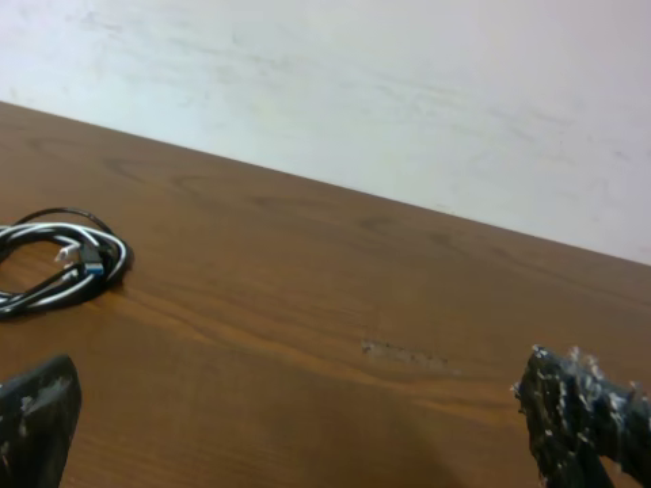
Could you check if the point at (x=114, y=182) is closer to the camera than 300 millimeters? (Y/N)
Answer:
N
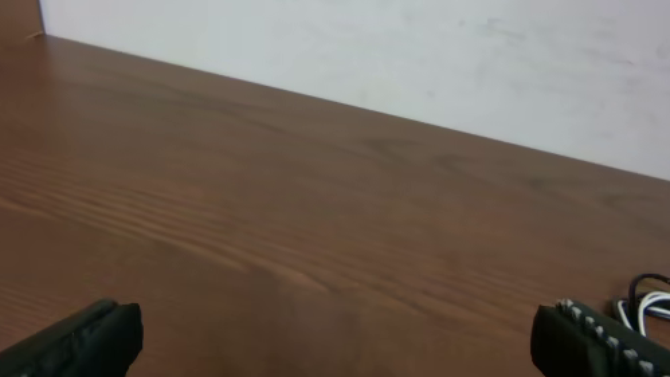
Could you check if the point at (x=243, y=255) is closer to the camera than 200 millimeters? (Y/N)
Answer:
N
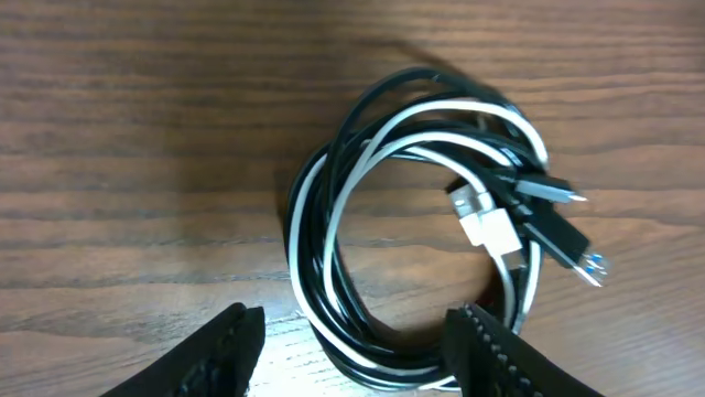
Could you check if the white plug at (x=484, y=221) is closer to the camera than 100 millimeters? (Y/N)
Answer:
N
